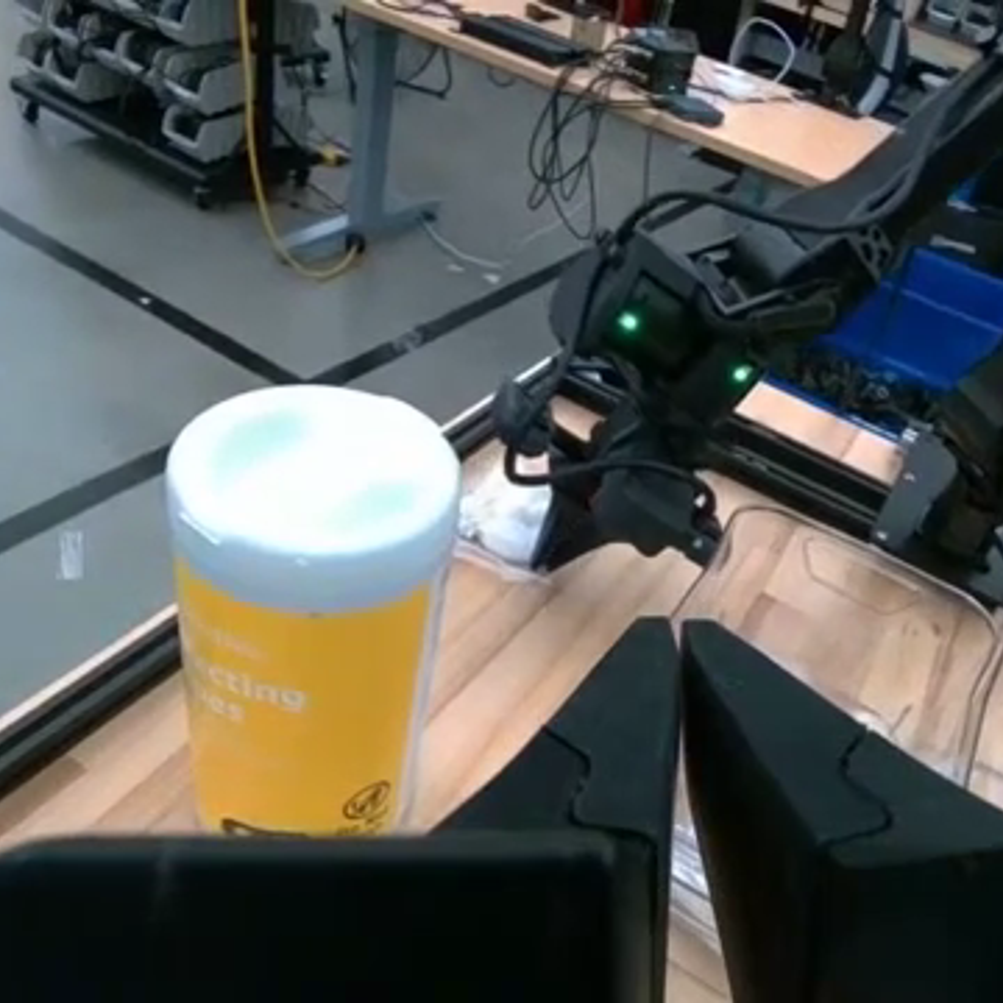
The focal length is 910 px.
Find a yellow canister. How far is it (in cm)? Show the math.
Location: (316, 469)
Opposite edges: (179, 611), (438, 611)
Apparent span = 438 - 179 = 259 px
Physical span ~ 9.4 cm
Depth = focal length * physical span / apparent span = 910 * 9.4 / 259 = 33.0 cm
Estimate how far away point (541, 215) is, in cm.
342.6
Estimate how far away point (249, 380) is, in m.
2.197
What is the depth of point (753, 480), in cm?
77.3
